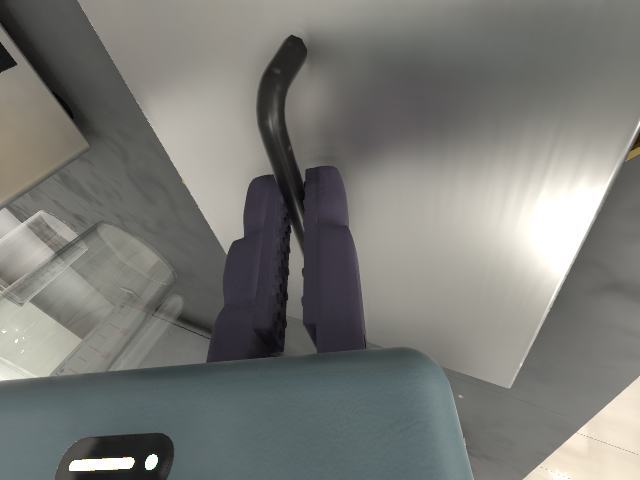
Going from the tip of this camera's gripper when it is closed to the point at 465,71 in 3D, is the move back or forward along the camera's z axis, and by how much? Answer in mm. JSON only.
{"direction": "back", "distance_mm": 36}

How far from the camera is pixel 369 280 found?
163mm

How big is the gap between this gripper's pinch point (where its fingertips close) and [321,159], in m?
0.01

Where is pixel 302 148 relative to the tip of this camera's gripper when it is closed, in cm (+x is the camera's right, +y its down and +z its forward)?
(-0.2, -1.4, 0.4)

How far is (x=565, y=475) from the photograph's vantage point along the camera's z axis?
230.9 cm

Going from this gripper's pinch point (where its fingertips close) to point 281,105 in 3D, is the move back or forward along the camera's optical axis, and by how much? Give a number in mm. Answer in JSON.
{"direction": "back", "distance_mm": 28}

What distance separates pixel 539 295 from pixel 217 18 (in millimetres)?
140

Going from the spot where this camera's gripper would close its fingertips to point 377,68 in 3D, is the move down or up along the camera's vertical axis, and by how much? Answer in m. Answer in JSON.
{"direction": "up", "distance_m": 0.027}

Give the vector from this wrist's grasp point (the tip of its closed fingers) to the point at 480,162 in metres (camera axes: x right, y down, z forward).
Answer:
(0.050, -0.004, -0.021)

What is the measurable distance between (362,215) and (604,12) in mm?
85

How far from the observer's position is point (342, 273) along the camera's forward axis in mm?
82

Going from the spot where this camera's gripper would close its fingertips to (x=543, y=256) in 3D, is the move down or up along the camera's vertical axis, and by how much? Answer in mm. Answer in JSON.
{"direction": "down", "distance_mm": 24}

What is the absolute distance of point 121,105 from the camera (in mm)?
200

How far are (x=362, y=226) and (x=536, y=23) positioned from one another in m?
0.08

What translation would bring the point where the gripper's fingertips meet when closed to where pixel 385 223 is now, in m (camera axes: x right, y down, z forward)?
(0.029, 0.012, 0.013)

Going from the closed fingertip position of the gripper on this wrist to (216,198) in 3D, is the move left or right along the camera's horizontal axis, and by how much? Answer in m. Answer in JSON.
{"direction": "left", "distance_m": 0.047}

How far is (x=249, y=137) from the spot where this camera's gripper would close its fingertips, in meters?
0.03

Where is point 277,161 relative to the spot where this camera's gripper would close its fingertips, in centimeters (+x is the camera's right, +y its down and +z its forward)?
(-0.8, -0.4, -2.0)

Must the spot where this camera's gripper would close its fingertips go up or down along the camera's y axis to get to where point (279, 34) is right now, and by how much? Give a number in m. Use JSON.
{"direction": "up", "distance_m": 0.039}

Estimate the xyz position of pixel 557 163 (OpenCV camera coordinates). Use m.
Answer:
(0.061, -0.020, 0.088)
